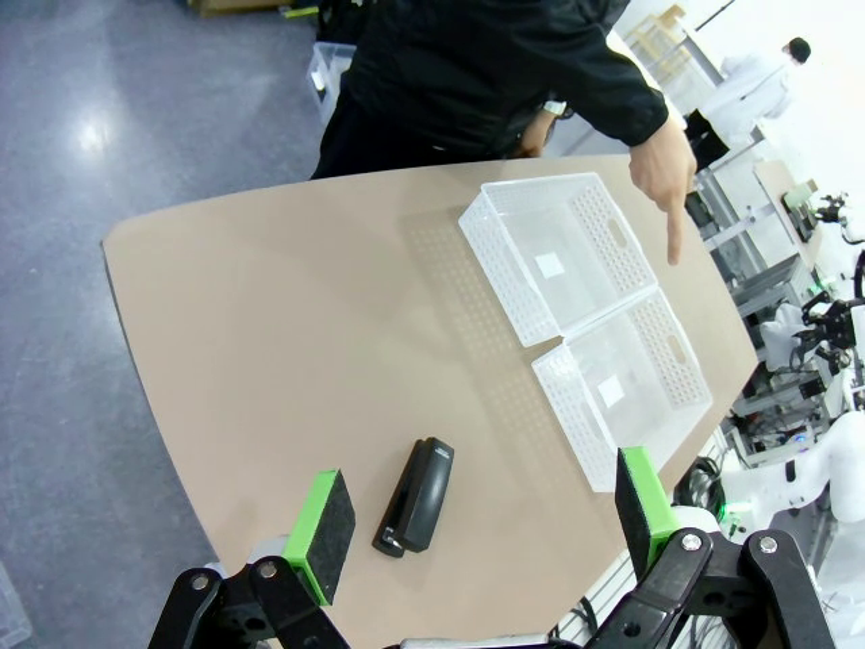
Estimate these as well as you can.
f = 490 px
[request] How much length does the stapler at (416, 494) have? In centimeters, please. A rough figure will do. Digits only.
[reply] 12
